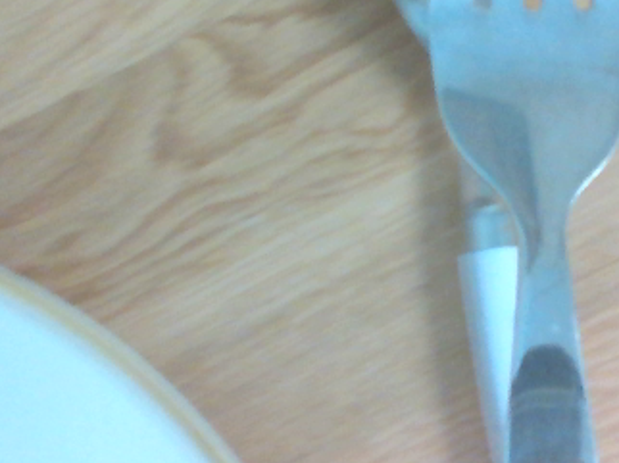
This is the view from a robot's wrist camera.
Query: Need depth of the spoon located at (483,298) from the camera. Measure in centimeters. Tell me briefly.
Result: I'd estimate 25.3 cm.
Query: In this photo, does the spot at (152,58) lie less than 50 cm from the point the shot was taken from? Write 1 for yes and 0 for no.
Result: 1
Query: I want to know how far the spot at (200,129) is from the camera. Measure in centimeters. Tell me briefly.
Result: Somewhere near 26.5 cm.
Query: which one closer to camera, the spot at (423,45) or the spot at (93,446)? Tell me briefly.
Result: The spot at (93,446) is closest.
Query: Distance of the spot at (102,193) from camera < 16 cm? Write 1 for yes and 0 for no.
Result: 0
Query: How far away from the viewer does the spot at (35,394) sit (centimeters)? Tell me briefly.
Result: Depth: 23.4 cm.
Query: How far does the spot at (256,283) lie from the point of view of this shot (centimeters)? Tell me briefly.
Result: About 26.1 cm from the camera.
